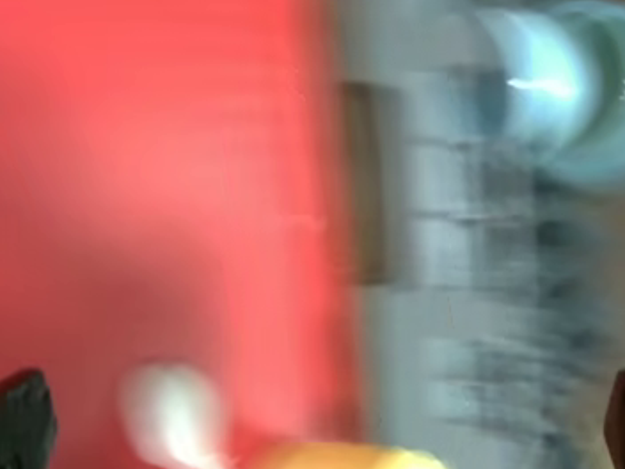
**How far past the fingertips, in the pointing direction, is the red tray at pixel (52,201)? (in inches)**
5.0 inches

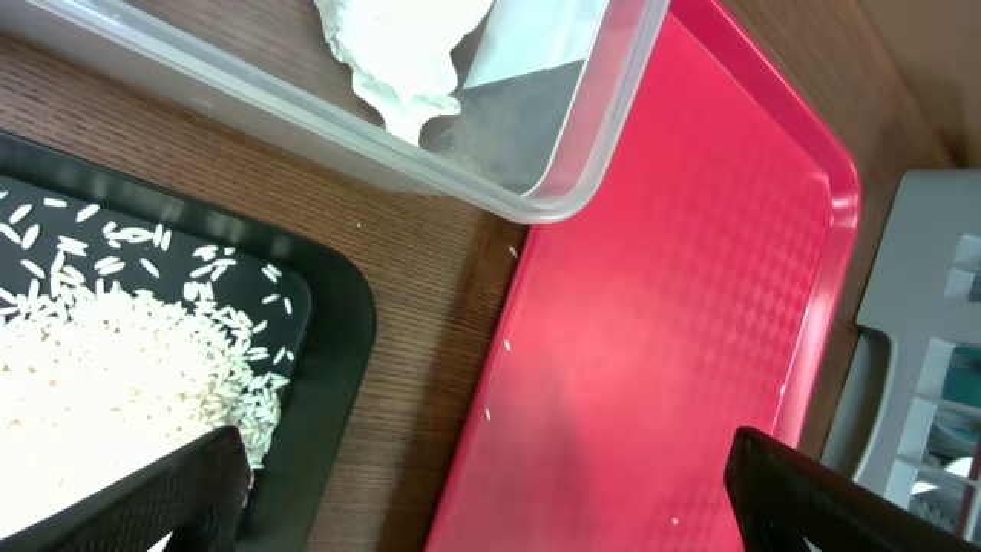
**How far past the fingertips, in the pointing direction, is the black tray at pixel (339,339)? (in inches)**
2.7 inches

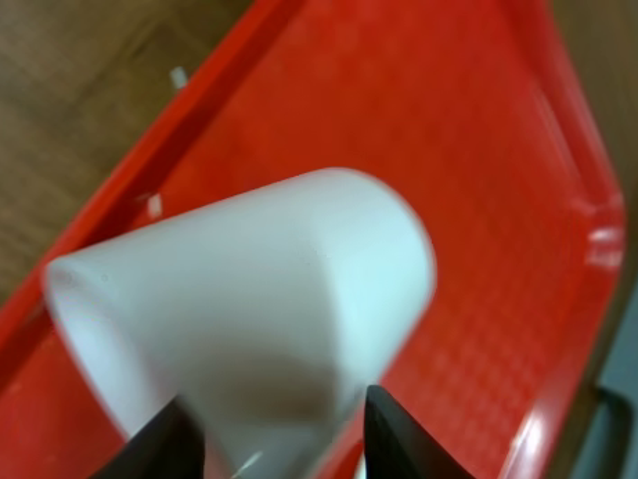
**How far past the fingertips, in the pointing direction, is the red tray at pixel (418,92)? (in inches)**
5.6 inches

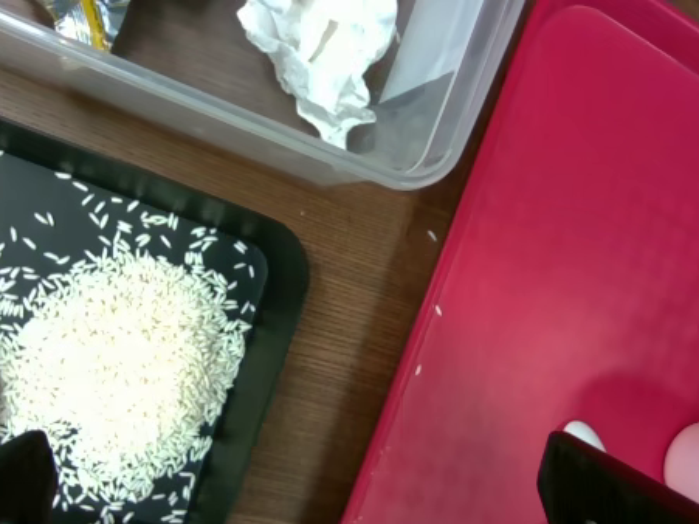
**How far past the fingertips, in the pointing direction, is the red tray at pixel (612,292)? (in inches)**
7.9 inches

